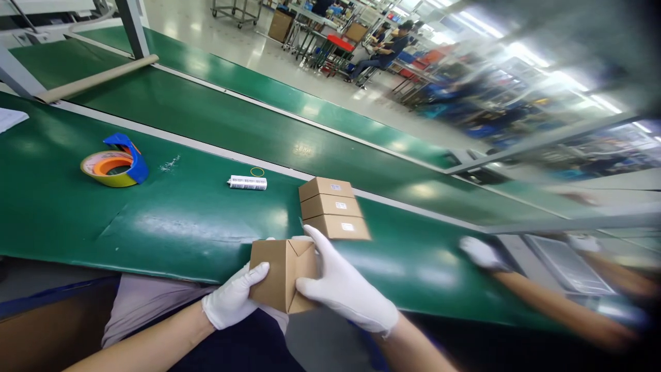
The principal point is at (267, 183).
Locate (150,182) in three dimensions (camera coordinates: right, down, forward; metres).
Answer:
(-0.284, -0.003, 0.391)

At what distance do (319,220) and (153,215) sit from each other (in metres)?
0.38

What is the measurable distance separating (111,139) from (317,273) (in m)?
0.54

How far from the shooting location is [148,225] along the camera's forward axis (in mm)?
336

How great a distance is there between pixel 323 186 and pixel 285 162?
0.21m

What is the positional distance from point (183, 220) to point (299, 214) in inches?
12.04

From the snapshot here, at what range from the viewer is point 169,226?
348 millimetres

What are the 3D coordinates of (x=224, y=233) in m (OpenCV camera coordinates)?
(-0.098, 0.156, 0.375)

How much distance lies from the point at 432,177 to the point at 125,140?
55.63 inches

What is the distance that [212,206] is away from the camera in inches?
15.72

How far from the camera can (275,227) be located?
0.43m

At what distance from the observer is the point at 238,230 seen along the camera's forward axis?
38.9cm

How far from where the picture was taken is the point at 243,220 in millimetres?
406

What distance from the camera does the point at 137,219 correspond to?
335 millimetres

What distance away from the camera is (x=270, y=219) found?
0.43 m

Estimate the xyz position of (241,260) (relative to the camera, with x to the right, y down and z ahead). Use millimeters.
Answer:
(-57, 235, 368)

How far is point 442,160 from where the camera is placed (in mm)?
1300

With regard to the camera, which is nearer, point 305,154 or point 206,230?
point 206,230

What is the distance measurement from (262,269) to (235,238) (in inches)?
5.71
